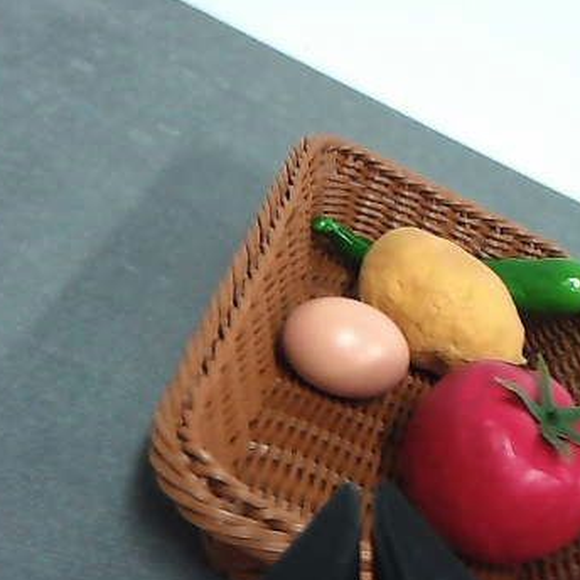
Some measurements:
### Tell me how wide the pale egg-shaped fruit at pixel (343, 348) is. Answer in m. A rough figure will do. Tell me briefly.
Approximately 0.04 m.

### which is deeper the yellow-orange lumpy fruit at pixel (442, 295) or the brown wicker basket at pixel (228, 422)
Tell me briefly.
That's the yellow-orange lumpy fruit.

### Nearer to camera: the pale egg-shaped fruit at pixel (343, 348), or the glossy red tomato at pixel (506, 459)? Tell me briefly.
The glossy red tomato is in front.

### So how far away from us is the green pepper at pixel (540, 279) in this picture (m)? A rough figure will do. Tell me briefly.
Approximately 0.42 m.

